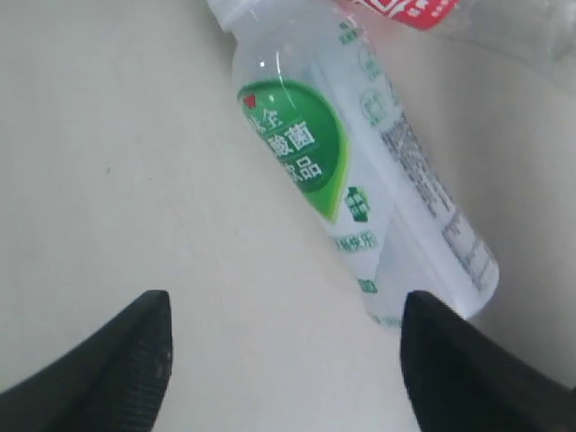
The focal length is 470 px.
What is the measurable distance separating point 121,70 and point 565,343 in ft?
0.970

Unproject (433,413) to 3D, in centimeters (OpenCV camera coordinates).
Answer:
(3.0, 4.1, 10.2)

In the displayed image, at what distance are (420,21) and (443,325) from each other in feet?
0.541

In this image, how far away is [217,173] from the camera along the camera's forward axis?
237mm

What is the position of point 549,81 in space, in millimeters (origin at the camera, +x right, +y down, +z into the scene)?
(149, -77, 270)

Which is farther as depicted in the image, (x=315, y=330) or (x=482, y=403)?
(x=315, y=330)

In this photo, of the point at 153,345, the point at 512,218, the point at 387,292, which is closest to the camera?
the point at 153,345

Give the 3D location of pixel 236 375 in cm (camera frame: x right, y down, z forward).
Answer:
(-2.7, 8.3, 25.1)

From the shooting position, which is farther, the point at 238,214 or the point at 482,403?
the point at 238,214

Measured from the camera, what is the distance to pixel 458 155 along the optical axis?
0.868ft

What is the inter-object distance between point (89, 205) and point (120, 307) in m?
0.052

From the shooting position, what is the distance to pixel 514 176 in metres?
0.274

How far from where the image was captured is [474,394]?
83 millimetres

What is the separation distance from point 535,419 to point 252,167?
187 millimetres

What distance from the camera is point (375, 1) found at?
0.209 m

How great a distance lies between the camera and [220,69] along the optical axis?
0.231 meters

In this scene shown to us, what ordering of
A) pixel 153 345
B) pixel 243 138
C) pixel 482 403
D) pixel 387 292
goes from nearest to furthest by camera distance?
pixel 482 403, pixel 153 345, pixel 387 292, pixel 243 138

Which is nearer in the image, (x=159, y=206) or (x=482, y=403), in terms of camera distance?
(x=482, y=403)

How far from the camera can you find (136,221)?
23.1 centimetres

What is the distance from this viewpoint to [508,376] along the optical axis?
0.264 feet

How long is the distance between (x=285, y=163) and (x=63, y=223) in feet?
0.359

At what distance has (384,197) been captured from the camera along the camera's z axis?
0.193 meters
